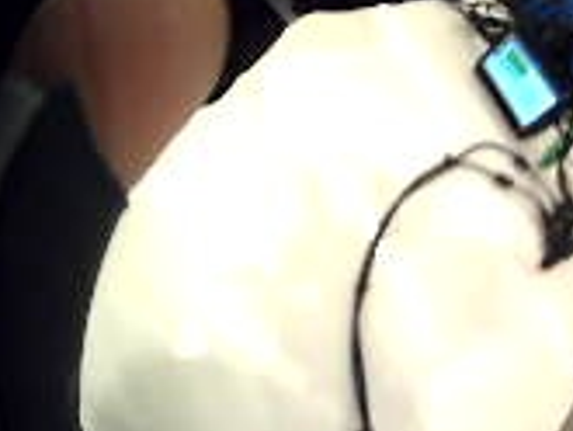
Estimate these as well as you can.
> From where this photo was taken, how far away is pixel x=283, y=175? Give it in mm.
257 millimeters
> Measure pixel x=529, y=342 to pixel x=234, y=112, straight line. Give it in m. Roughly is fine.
0.39 meters
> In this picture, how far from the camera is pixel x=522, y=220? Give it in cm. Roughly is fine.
24 centimeters
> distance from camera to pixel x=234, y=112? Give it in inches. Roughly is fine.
11 inches
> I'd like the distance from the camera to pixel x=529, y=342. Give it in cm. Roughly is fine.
20 centimeters
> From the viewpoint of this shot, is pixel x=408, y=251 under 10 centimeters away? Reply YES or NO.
NO
